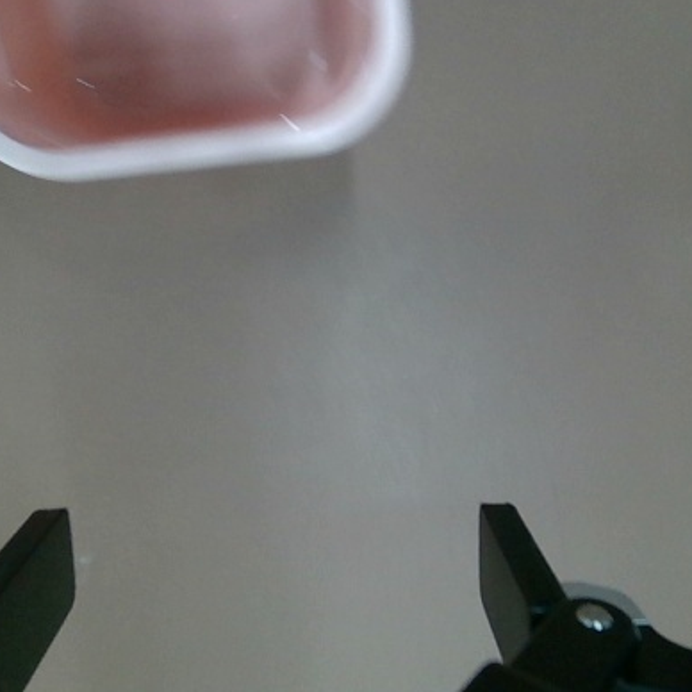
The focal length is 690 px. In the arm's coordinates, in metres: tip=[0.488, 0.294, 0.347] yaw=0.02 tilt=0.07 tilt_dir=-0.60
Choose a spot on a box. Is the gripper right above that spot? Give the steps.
Box: at (157, 154)
Where the gripper would land: (273, 273)
Error right in the image: about -0.056 m
Error up in the image: about 0.087 m
Image right, in the arm's axes = (cos(yaw), sin(yaw)) = (cos(0.02), sin(0.02)) = (1.000, 0.020)
Image up, in the arm's axes = (-sin(yaw), cos(yaw)) = (-0.020, 1.000)
Move = error right * image right + error up * image up = -0.056 * (1.000, 0.020) + 0.087 * (-0.020, 1.000) = (-0.058, 0.086) m
New position = tip + move = (0.488, 0.294) + (-0.058, 0.086) = (0.430, 0.380) m
Length of the move = sqrt((-0.058)^2 + 0.086^2) = 0.104 m
Lined up (within 0.02 m)? 0.104 >= 0.02, so no
